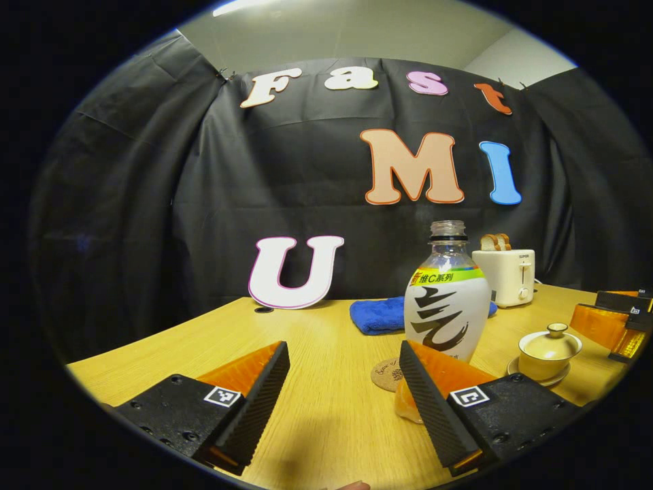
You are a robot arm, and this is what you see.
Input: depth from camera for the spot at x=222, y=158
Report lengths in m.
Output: 0.73 m
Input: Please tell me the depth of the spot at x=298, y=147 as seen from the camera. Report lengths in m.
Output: 0.71 m
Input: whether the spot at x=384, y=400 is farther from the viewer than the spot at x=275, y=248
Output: Nope
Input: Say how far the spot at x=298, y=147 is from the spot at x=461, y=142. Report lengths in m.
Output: 0.65 m
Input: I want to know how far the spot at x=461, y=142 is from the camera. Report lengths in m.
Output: 0.66 m
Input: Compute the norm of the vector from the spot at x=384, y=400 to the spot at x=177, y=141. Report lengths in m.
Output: 1.04 m
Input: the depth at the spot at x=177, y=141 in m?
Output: 0.63 m
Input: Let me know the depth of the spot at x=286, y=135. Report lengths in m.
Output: 0.72 m
